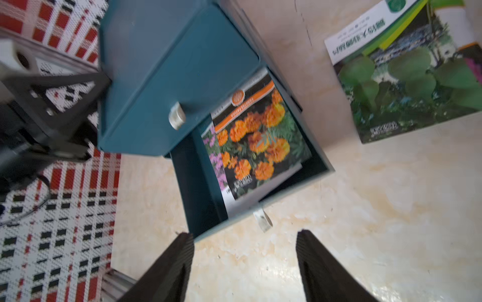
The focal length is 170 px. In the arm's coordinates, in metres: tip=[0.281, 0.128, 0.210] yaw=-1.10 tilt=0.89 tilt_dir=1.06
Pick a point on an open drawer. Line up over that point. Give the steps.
Open drawer: pixel (198, 183)
Spot straight below the gripper: (317, 213)
Offset right in the picture ≈ -0.146 m
Offset up in the picture ≈ 0.040 m
Picture right, in the arm's axes = (cos(yaw), sin(yaw)) = (cos(-1.10), sin(-1.10)) = (0.454, -0.891)
Picture up, in the arm's axes = (-sin(yaw), cos(yaw)) = (0.891, 0.454)
Move = offset right × picture right + offset up × picture up = -0.146 × (0.454, -0.891) + 0.040 × (0.891, 0.454) = (-0.031, 0.148) m
New position = tip + move = (0.281, 0.128) + (-0.031, 0.148) = (0.250, 0.276) m
Length of the move = √((-0.031)² + 0.148²) = 0.151 m
Lined up to begin with (within 0.02 m)? 0.151 ≥ 0.02, so no
